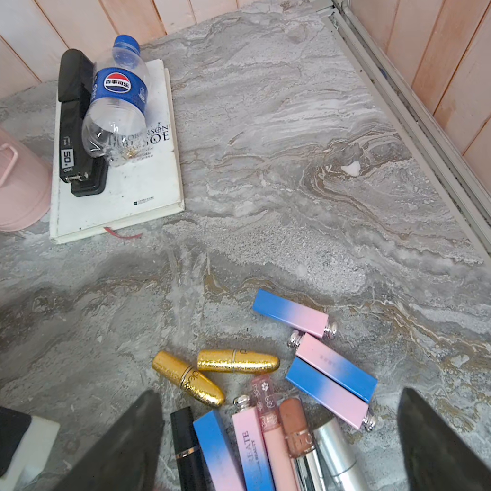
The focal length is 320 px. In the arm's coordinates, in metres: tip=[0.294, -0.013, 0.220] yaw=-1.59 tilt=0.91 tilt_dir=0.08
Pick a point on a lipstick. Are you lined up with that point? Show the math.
Lipstick: pixel (168, 365)
Going straight down, the gripper lands at: (308, 396)
Offset right in the image ≈ -0.127 m
Offset up in the image ≈ 0.022 m
Image right, in the arm's axes = (cos(yaw), sin(yaw)) = (cos(-1.59), sin(-1.59)) = (-0.019, -1.000)
Image up, in the arm's axes = (-sin(yaw), cos(yaw)) = (1.000, -0.019)
Move = offset right × image right + offset up × image up = -0.127 × (-0.019, -1.000) + 0.022 × (1.000, -0.019) = (0.024, 0.127) m
New position = tip + move = (0.294, -0.013) + (0.024, 0.127) = (0.318, 0.114) m
Distance to move = √(0.024² + 0.127²) = 0.129 m
Lined up (within 0.02 m)? 0.129 ≥ 0.02, so no
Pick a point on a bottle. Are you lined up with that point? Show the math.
Bottle: pixel (114, 138)
Going straight down, the gripper lands at: (308, 396)
Offset right in the image ≈ -0.197 m
Offset up in the image ≈ 0.226 m
Image right, in the arm's axes = (cos(yaw), sin(yaw)) = (cos(-1.59), sin(-1.59)) = (-0.019, -1.000)
Image up, in the arm's axes = (-sin(yaw), cos(yaw)) = (1.000, -0.019)
Move = offset right × image right + offset up × image up = -0.197 × (-0.019, -1.000) + 0.226 × (1.000, -0.019) = (0.230, 0.193) m
New position = tip + move = (0.294, -0.013) + (0.230, 0.193) = (0.524, 0.180) m
Distance to move = √(0.230² + 0.193²) = 0.300 m
Lined up (within 0.02 m)? 0.300 ≥ 0.02, so no
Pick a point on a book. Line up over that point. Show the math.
Book: pixel (143, 193)
Going straight down, the gripper lands at: (308, 396)
Offset right in the image ≈ -0.183 m
Offset up in the image ≈ 0.190 m
Image right, in the arm's axes = (cos(yaw), sin(yaw)) = (cos(-1.59), sin(-1.59)) = (-0.019, -1.000)
Image up, in the arm's axes = (-sin(yaw), cos(yaw)) = (1.000, -0.019)
Move = offset right × image right + offset up × image up = -0.183 × (-0.019, -1.000) + 0.190 × (1.000, -0.019) = (0.193, 0.179) m
New position = tip + move = (0.294, -0.013) + (0.193, 0.179) = (0.487, 0.166) m
Distance to move = √(0.193² + 0.179²) = 0.263 m
Lined up before the move (within 0.02 m)? 0.263 ≥ 0.02, so no
